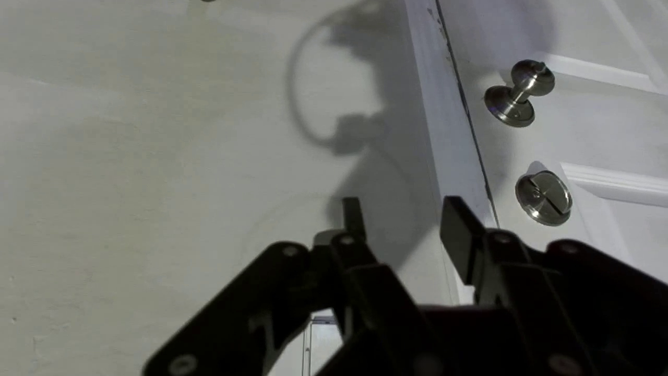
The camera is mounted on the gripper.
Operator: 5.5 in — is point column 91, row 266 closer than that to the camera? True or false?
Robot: False
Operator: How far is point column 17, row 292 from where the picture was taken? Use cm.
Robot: Roughly 25.4 cm.
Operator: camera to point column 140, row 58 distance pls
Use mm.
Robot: 375 mm.
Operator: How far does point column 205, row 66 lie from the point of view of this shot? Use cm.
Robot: Roughly 39.1 cm.
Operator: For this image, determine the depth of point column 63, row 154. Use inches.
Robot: Around 12.1 in.
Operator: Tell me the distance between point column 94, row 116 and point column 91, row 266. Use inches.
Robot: That's roughly 5.4 in.
